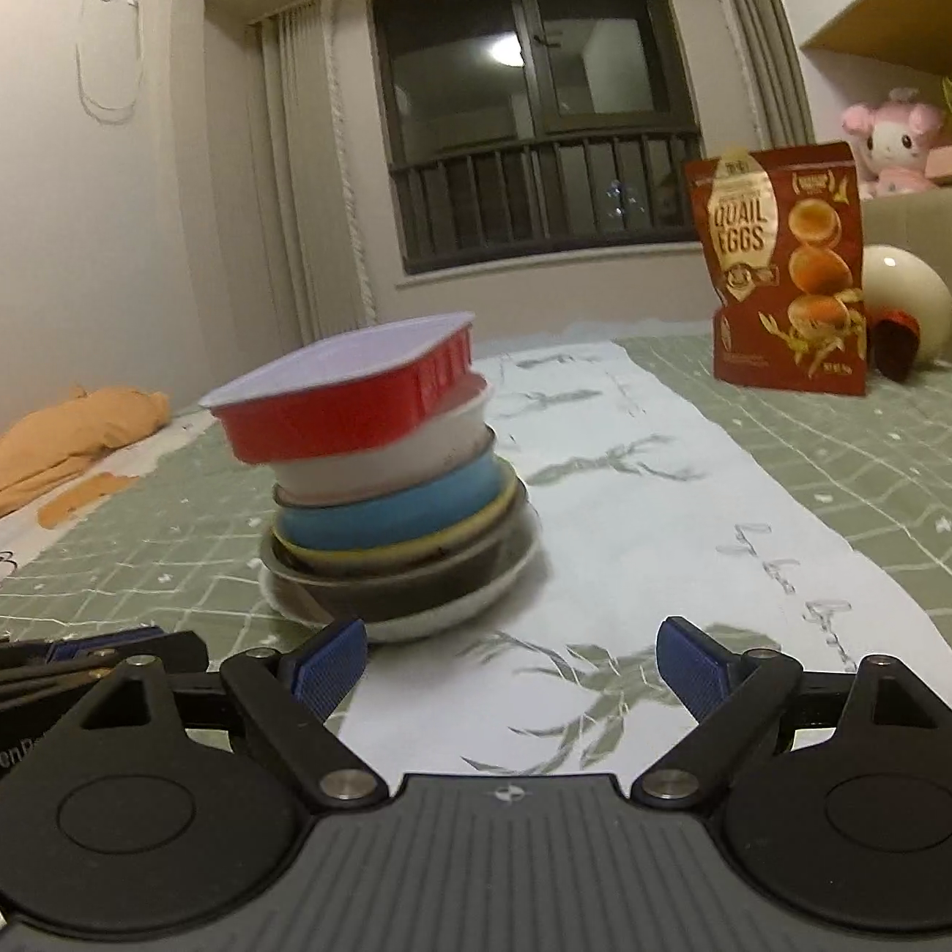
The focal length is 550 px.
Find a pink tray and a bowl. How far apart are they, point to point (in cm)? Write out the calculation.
Pink tray: pixel (354, 391), depth: about 22.0 cm
Bowl: pixel (455, 434), depth: about 27.3 cm
Gap across the image: about 4.0 cm
Depth gap = 27.3 - 22.0 = 5.3 cm
Straight-line distance = sqrt(gap across the image^2 + depth gap^2) = sqrt(4.0^2 + 5.3^2) = 6.6 cm
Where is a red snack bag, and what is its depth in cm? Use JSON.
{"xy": [777, 216], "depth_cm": 62.7}
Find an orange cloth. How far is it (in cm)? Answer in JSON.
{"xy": [53, 444], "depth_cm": 87.3}
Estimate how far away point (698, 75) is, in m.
1.768
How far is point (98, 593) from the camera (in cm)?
38.2
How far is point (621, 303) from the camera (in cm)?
222.0
